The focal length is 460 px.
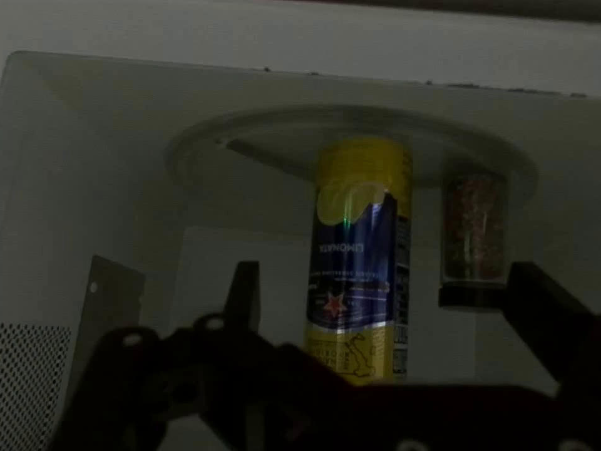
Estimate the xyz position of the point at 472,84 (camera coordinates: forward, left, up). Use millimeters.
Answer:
(223, -83, 68)

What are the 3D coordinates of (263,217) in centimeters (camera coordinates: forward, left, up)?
(49.0, 4.0, 0.8)

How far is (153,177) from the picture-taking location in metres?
0.383

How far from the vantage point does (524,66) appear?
223mm

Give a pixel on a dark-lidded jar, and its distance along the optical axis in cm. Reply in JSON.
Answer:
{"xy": [474, 228], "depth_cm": 29.9}

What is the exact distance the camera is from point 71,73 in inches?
9.32

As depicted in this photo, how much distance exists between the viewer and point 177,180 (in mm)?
387

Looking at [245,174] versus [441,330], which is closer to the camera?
[245,174]

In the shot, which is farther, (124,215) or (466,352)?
(466,352)

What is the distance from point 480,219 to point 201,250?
34.2 centimetres

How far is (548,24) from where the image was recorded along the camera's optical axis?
0.736 ft

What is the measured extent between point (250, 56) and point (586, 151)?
202 millimetres

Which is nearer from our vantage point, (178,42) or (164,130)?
(178,42)

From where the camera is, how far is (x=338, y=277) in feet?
0.843

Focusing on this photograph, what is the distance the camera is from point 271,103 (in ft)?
0.828

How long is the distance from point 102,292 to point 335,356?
19.5 cm

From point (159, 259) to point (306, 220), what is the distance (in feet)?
0.512

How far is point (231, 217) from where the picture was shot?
1.643 ft

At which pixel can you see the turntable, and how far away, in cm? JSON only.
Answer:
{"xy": [280, 135], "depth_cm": 29.1}
